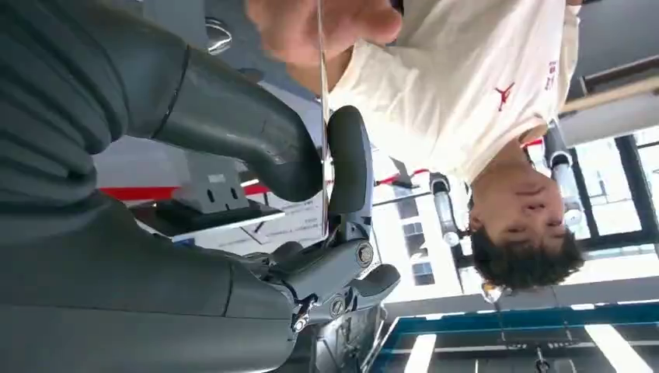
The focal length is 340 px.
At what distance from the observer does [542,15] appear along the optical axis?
0.59m

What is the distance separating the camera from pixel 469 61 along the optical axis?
0.59m

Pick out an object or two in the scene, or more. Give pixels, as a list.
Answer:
- card (324, 120)

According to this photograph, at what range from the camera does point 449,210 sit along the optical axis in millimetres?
1927

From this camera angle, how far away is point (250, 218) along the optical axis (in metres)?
1.28

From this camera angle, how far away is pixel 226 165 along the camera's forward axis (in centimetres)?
126.4

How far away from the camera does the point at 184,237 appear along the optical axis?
105.4 centimetres

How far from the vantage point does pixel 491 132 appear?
65.4 centimetres
